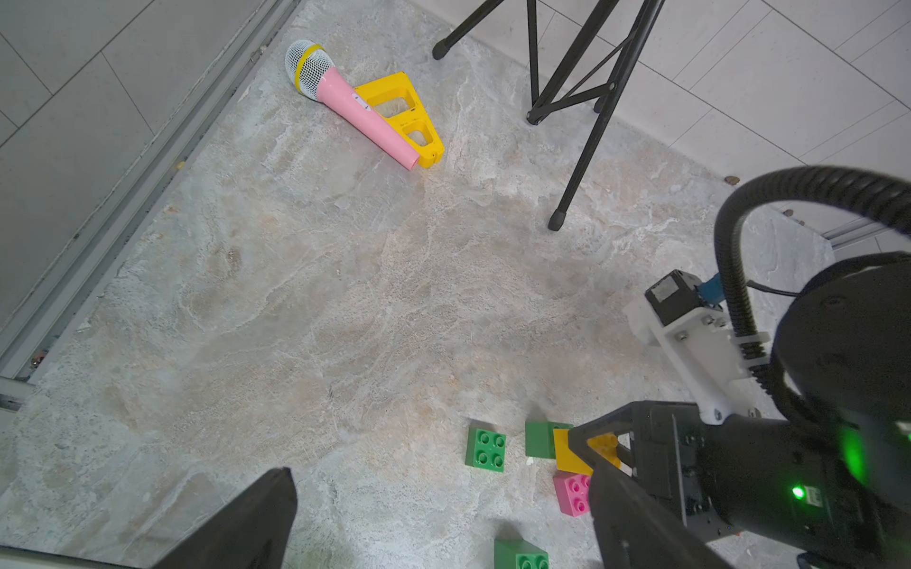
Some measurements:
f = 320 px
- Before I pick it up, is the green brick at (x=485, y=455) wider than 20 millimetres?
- yep
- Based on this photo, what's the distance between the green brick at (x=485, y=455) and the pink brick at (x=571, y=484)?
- They're about 93 millimetres apart.
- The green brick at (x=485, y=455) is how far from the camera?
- Approximately 294 millimetres.
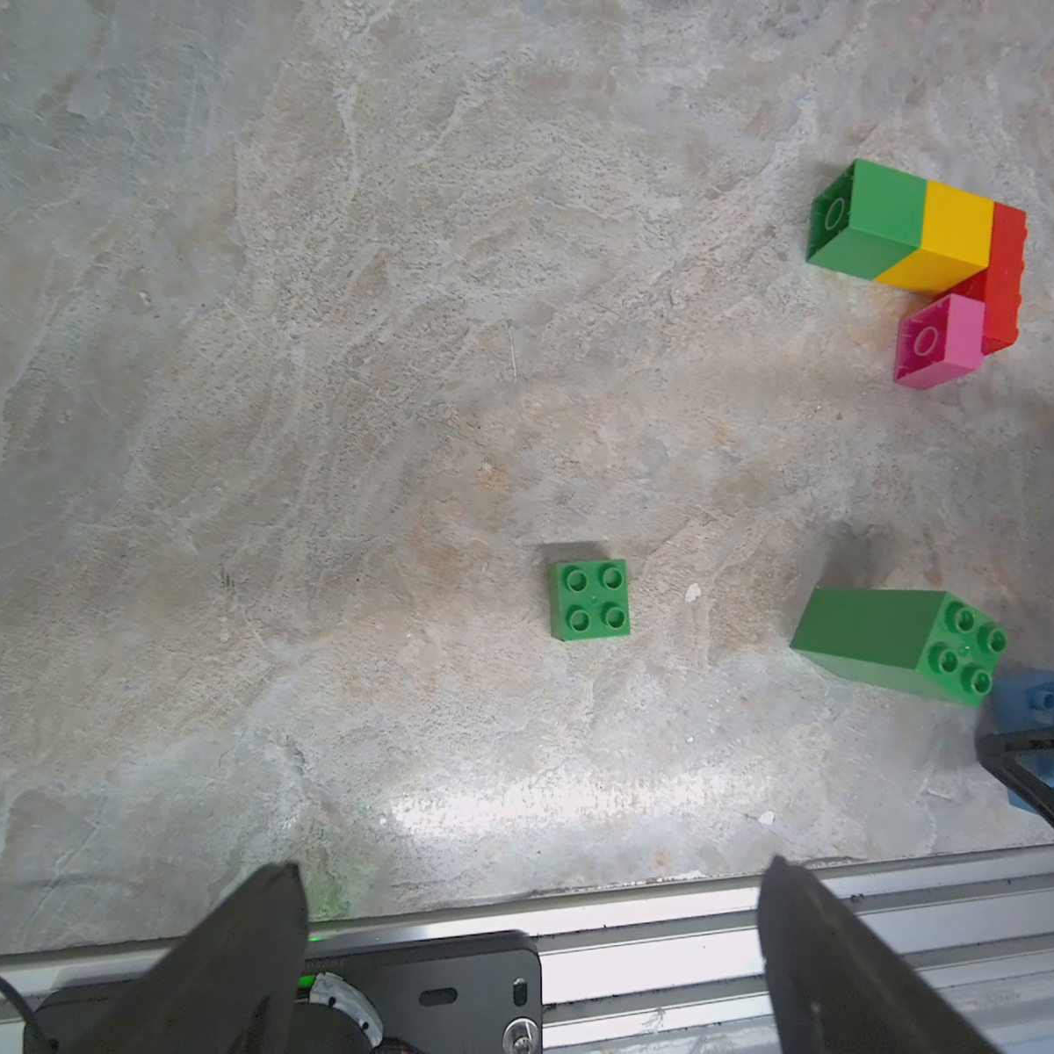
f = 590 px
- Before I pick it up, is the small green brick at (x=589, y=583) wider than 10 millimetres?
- yep
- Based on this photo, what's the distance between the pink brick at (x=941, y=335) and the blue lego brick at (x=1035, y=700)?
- They're about 182 millimetres apart.
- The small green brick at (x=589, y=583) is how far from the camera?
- Approximately 253 millimetres.
